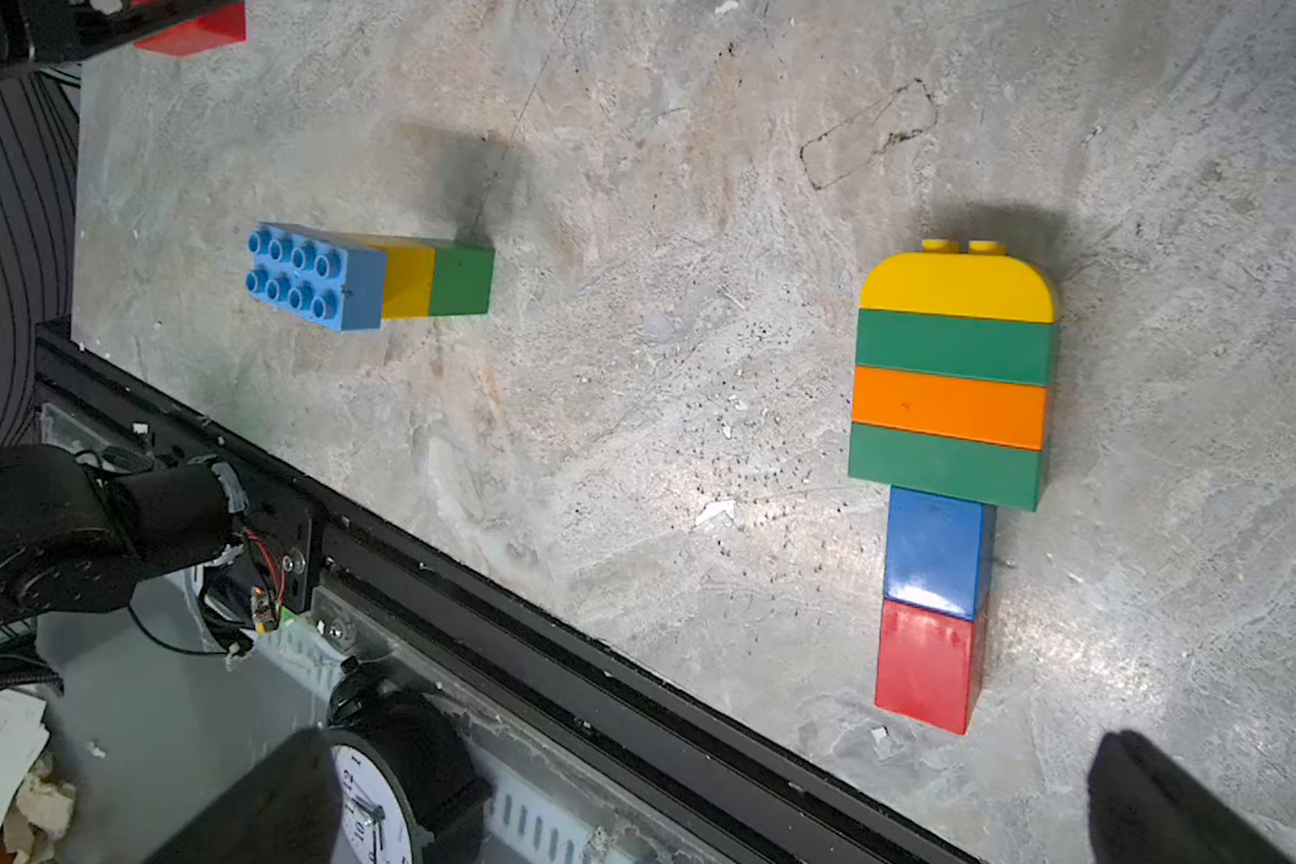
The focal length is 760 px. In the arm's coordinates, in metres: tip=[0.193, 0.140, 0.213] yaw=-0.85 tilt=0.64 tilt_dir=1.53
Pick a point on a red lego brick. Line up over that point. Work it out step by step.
Red lego brick: pixel (926, 644)
Going straight down, the gripper lands at: (967, 493)
Gap right in the picture ≈ -0.014 m
Gap up in the picture ≈ -0.052 m
Picture right, in the arm's axes = (cos(yaw), sin(yaw)) = (cos(-0.85), sin(-0.85)) = (0.660, -0.751)
Picture up, in the arm's axes = (-sin(yaw), cos(yaw)) = (0.751, 0.660)
Move = gap right × picture right + gap up × picture up = -0.014 × (0.660, -0.751) + (-0.052) × (0.751, 0.660) = (-0.048, -0.024) m
Target = tip + move = (0.193, 0.140) + (-0.048, -0.024) = (0.145, 0.116) m
Distance to move = √((-0.048)² + (-0.024)²) = 0.054 m
Lined up before moving (within 0.02 m)? 0.054 ≥ 0.02, so no
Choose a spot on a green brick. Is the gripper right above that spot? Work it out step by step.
Green brick: pixel (970, 471)
Going straight down, the gripper lands at: (967, 493)
Gap right in the picture ≈ 0.001 m
Gap up in the picture ≈ 0.007 m
Picture right, in the arm's axes = (cos(yaw), sin(yaw)) = (cos(-0.85), sin(-0.85)) = (0.660, -0.751)
Picture up, in the arm's axes = (-sin(yaw), cos(yaw)) = (0.751, 0.660)
Move = gap right × picture right + gap up × picture up = 0.001 × (0.660, -0.751) + 0.007 × (0.751, 0.660) = (0.006, 0.004) m
Target = tip + move = (0.193, 0.140) + (0.006, 0.004) = (0.199, 0.144) m
Distance to move = √(0.006² + 0.004²) = 0.007 m
Lined up (within 0.02 m)? 0.007 < 0.02, so yes
